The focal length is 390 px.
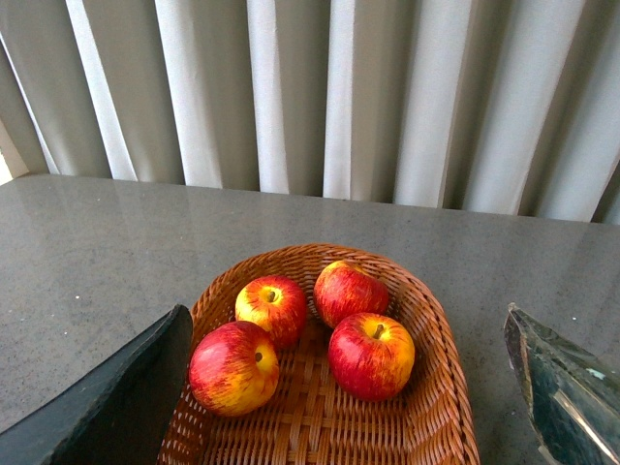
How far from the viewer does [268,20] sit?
54.8cm

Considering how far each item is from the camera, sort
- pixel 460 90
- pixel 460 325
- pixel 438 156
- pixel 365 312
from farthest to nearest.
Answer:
pixel 438 156 → pixel 460 90 → pixel 460 325 → pixel 365 312

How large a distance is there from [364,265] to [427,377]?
0.143 m

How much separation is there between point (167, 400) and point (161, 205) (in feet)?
2.129

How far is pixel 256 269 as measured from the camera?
0.427 m

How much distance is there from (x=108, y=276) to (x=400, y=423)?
40.8 centimetres

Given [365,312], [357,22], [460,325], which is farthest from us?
[357,22]

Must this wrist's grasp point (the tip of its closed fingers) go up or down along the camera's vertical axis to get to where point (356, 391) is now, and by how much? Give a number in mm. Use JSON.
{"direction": "down", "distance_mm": 103}

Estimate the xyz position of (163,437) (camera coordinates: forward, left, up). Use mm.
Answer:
(86, 33, -45)

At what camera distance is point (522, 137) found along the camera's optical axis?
59.8 centimetres

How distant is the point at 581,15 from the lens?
0.523 meters

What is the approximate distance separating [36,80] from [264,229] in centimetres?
49.0

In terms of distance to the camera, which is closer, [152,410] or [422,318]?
[152,410]

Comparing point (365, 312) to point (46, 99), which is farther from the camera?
point (46, 99)

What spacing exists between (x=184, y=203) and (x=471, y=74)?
51.7 centimetres

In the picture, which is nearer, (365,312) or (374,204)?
(365,312)

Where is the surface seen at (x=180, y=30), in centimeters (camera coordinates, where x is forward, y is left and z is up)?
(57.7, 19.4, 31.2)

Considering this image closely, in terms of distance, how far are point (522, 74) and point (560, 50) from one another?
0.050m

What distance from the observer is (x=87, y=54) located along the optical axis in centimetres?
62.4

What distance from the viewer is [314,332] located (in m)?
0.406

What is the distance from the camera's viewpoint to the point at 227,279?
0.406 m

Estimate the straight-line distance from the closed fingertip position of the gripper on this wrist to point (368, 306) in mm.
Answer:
267

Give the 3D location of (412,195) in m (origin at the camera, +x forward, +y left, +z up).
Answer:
(0.686, -0.182, 0.075)

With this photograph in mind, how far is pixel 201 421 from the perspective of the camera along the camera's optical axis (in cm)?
31.3

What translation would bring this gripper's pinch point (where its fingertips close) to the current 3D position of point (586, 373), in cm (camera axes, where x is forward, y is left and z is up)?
(-2.9, -4.4, -0.4)

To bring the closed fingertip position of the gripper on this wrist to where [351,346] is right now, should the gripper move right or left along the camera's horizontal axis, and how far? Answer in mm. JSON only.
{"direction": "right", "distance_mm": 25}

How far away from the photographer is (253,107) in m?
0.689
